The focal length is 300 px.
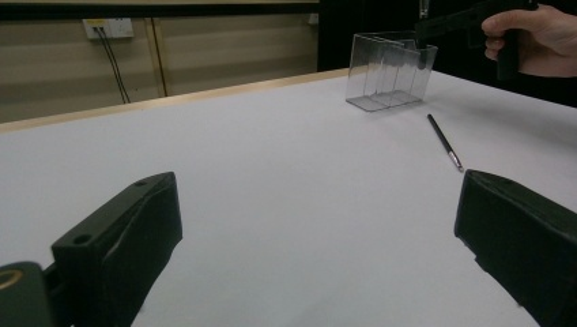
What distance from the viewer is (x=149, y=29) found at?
128.4 centimetres

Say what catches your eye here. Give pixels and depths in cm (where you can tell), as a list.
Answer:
- clear box (391, 71)
- thin brush (444, 141): 36.6 cm

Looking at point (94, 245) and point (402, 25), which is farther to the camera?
point (402, 25)

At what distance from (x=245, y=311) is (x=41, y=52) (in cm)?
139.5

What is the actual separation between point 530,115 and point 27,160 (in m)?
0.665

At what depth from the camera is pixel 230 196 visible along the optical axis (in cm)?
26.5

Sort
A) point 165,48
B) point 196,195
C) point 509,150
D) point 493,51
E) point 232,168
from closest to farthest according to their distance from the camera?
point 196,195
point 232,168
point 509,150
point 493,51
point 165,48

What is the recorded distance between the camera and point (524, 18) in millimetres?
352

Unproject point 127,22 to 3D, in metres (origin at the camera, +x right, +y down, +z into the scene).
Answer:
(-0.671, -0.587, 1.216)

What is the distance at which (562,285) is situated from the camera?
0.061m

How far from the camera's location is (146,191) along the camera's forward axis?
7.5 centimetres

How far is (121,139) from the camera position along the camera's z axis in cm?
33.9

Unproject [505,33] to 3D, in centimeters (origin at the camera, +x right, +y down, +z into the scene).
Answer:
(28.5, -17.2, 38.5)

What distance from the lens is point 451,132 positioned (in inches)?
15.55

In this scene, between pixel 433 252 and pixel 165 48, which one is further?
pixel 165 48

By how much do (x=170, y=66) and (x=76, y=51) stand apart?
0.376 metres

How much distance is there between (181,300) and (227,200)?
0.095 m

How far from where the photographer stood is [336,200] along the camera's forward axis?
0.874ft
